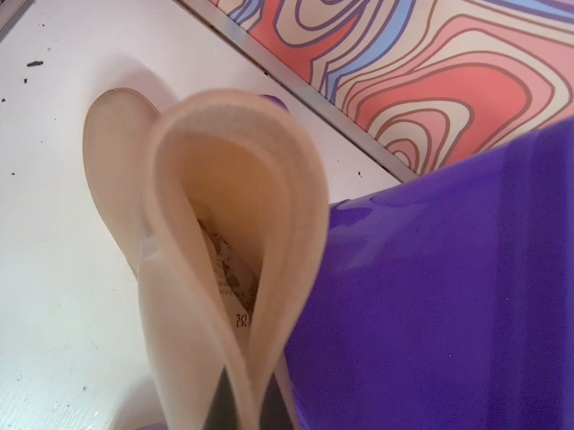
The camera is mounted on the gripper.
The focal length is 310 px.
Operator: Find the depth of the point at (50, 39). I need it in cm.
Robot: Approximately 25.7 cm.
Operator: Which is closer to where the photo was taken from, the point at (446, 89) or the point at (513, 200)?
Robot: The point at (513, 200).
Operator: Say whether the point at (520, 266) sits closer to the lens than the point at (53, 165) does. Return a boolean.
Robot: True
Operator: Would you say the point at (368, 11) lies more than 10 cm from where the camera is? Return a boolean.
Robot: True
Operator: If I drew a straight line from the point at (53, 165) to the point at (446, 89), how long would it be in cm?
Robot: Approximately 38.3 cm.
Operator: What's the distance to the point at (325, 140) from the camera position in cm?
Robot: Approximately 38.8 cm.
